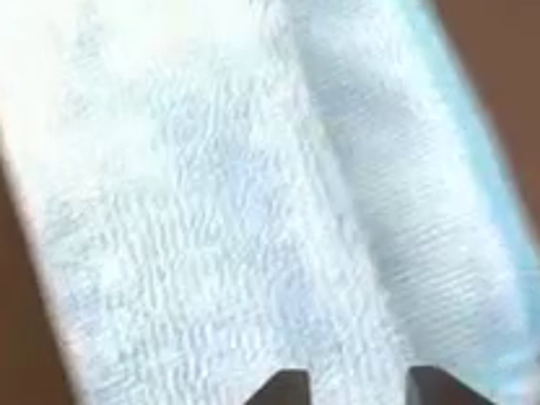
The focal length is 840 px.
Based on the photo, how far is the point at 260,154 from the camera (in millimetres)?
163

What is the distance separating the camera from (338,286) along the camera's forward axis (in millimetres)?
153

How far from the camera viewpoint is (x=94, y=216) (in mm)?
167

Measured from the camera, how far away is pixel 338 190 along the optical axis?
0.519ft

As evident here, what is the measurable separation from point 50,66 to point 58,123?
1.3 centimetres

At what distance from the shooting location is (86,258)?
16.6cm

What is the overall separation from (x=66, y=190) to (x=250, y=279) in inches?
1.68

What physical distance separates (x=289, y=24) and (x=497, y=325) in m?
0.072

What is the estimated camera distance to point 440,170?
0.513 feet

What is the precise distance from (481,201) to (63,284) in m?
0.082

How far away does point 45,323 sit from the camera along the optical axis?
170mm

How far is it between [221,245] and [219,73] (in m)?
0.035

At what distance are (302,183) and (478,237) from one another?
0.034 meters

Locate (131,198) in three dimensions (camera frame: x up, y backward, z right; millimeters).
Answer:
(1, -166, -27)

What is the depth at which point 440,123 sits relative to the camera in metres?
0.159

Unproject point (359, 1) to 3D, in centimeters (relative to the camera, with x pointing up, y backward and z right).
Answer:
(4.0, -17.0, 1.8)

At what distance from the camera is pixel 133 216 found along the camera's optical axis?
16.5cm

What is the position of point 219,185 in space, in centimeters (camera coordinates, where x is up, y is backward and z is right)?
(0.3, -16.2, -1.0)
